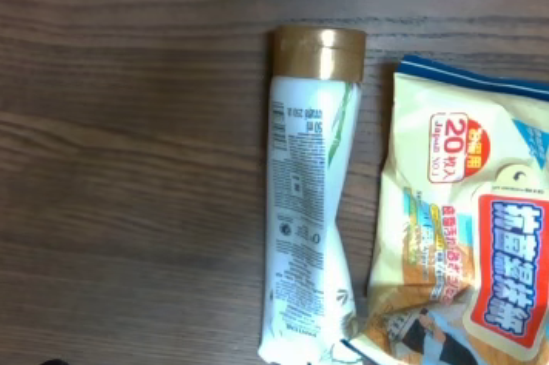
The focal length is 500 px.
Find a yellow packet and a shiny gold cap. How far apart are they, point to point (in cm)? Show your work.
Yellow packet: pixel (481, 174), depth ≈ 27.7 cm
Shiny gold cap: pixel (318, 51), depth ≈ 24.5 cm
Gap in the image plane ≈ 10.7 cm
Depth gap = 27.7 - 24.5 = 3.2 cm
Distance = √(gap in the image plane² + depth gap²) = √(10.7² + 3.2²) = 11.2 cm
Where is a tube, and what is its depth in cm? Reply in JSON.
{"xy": [307, 325], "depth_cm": 29.4}
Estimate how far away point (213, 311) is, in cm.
32.9
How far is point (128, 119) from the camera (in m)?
0.289
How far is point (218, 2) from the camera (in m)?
0.276
